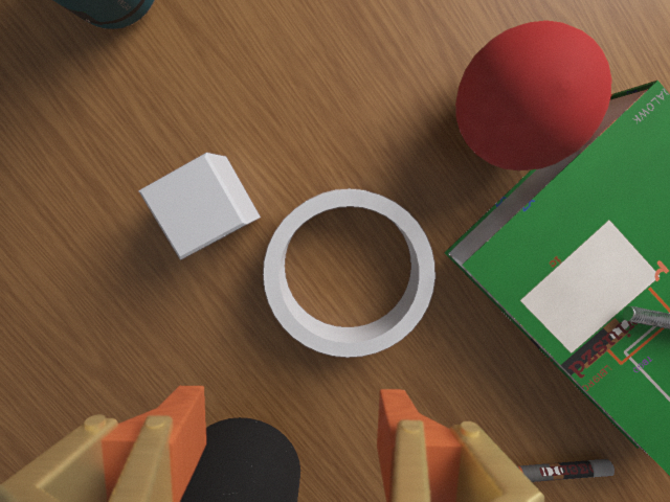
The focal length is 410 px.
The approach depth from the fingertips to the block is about 8.7 cm.
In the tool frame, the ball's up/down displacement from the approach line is 10.5 cm up.
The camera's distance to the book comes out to 20.9 cm.
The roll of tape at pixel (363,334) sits 11.4 cm from the gripper's fingertips.
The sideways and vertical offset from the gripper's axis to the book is 14.5 cm right and 2.8 cm up.
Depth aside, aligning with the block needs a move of 5.2 cm left and 5.9 cm up.
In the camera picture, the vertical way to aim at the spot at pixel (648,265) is up.
